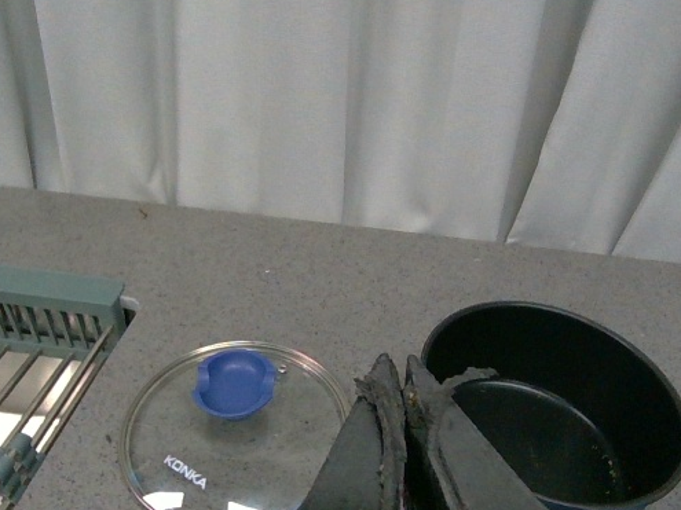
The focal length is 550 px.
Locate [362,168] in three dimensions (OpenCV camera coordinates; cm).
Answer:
(2.6, -10.0, 64.1)

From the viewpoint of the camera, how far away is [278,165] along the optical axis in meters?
0.64

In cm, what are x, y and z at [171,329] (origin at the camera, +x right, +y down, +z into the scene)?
(-15.6, 6.9, 50.5)

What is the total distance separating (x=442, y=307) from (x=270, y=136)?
0.27 meters

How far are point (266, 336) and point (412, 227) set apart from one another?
25.3 centimetres

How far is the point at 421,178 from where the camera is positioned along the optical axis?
24.88 inches

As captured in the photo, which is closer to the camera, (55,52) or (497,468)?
(497,468)

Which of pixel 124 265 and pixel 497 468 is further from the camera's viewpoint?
pixel 124 265

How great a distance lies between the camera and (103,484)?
37.0 centimetres

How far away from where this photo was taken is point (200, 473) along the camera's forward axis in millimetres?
380

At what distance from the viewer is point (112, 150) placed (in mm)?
655

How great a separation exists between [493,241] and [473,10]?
264 mm

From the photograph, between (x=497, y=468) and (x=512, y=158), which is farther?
(x=512, y=158)

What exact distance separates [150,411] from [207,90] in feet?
1.15

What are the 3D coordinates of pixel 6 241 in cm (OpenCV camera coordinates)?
(-37.1, -1.5, 60.4)

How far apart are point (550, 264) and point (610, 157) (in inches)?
5.16

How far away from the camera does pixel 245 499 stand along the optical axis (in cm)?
36.5

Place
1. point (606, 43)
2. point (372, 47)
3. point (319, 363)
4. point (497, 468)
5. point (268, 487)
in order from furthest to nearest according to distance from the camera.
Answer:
point (372, 47) > point (606, 43) > point (319, 363) > point (268, 487) > point (497, 468)

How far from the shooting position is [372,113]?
604 mm

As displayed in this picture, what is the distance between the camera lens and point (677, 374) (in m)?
0.50

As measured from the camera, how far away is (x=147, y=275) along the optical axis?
0.57 meters

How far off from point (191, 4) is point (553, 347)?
467 millimetres

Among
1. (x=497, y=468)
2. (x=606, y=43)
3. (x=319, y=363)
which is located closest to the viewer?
(x=497, y=468)
